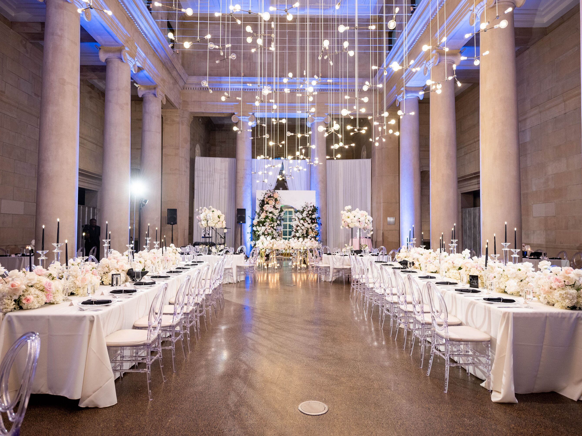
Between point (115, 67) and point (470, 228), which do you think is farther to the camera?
point (470, 228)

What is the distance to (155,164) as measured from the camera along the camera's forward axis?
43.3 feet

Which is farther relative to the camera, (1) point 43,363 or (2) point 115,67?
(2) point 115,67

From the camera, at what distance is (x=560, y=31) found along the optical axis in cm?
993

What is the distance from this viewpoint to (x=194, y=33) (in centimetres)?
1597

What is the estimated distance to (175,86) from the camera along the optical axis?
1484 centimetres

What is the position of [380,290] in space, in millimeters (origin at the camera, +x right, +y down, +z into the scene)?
(1408, 1141, 6235)

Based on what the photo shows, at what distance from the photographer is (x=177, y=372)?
13.0ft

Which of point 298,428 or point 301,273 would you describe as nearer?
point 298,428

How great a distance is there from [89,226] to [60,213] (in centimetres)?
261

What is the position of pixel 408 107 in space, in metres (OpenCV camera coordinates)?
(3.81, -3.57, 12.84)

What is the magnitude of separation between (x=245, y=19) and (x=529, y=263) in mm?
14876

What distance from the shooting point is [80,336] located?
3.17 m

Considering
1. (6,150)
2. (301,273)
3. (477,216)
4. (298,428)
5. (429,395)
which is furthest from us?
(477,216)

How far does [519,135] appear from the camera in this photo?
1197cm

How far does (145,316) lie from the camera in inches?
174

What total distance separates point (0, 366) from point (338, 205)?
1603 centimetres

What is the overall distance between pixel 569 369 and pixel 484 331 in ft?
2.30

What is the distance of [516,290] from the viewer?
13.5ft

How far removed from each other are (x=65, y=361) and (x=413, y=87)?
1220cm

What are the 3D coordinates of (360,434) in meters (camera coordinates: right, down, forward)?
(0.49, 1.53, 2.79)

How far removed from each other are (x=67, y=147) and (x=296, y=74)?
33.8ft

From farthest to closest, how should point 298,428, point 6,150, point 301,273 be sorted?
point 301,273
point 6,150
point 298,428
